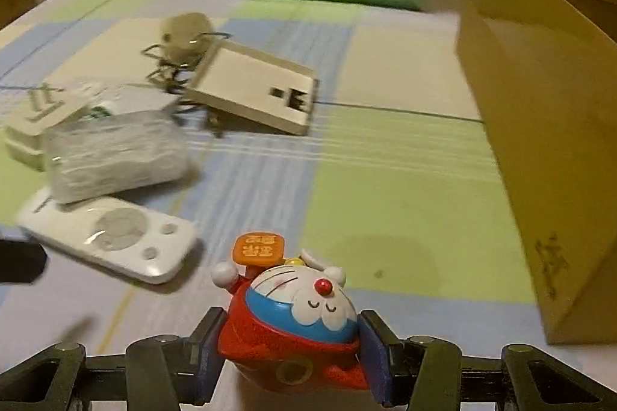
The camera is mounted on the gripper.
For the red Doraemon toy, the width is 36 mm.
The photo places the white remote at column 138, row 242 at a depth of 215 mm.
